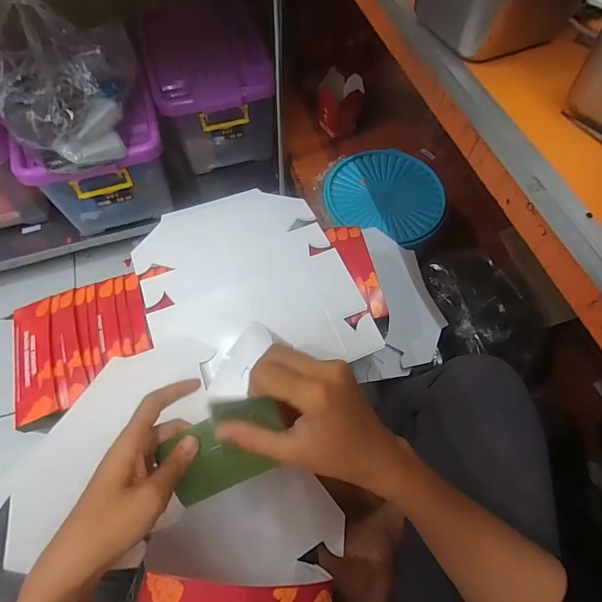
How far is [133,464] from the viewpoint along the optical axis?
10.61 inches

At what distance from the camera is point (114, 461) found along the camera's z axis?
0.267 metres

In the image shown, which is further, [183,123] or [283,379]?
[183,123]

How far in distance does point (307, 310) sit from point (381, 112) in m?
0.824

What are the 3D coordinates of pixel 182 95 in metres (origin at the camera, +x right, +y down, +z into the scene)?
(-0.325, -0.563, 1.051)

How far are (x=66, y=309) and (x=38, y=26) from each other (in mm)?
611

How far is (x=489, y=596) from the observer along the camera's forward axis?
285 millimetres

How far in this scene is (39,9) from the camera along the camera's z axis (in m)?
0.728

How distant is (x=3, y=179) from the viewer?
104.2 centimetres

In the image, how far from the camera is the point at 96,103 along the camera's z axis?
840 mm

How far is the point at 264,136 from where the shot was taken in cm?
117.4

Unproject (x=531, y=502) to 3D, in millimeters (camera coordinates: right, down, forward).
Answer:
(210, 183, 349)

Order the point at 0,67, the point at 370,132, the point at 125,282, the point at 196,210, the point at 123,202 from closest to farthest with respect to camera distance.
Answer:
the point at 125,282, the point at 196,210, the point at 0,67, the point at 123,202, the point at 370,132

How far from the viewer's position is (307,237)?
1.951 ft

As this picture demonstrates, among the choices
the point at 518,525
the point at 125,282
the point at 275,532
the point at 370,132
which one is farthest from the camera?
the point at 370,132

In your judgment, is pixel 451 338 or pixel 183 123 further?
pixel 183 123

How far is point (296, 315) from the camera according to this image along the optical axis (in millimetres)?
537

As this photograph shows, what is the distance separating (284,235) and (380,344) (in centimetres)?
22.5

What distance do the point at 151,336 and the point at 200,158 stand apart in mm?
838

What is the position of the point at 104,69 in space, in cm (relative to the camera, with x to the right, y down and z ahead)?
(-42.8, -50.5, 83.4)

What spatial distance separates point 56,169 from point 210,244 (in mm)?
546

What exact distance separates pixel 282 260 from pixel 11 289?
105.9 cm

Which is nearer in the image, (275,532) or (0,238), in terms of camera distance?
(275,532)
